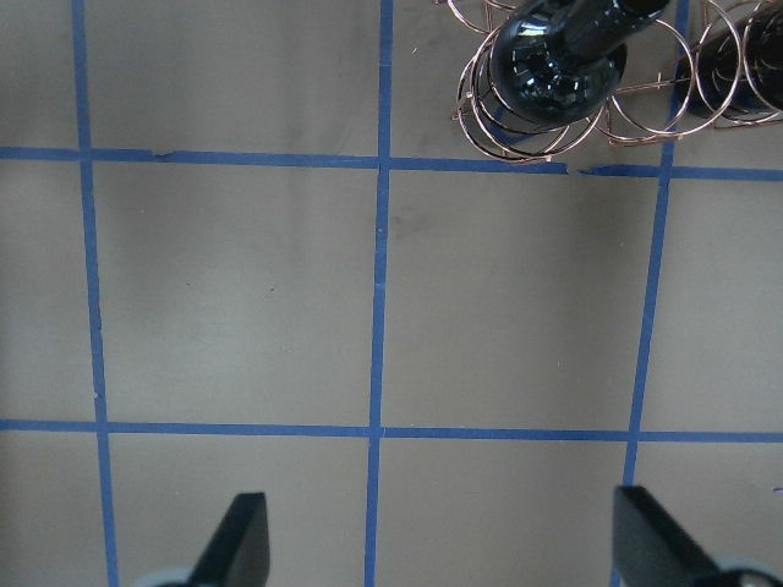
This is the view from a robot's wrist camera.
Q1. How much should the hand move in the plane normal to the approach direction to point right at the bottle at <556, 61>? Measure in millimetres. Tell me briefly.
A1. Move the gripper 69 mm right and 163 mm up.

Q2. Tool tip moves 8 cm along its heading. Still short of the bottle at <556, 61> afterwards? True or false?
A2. True.

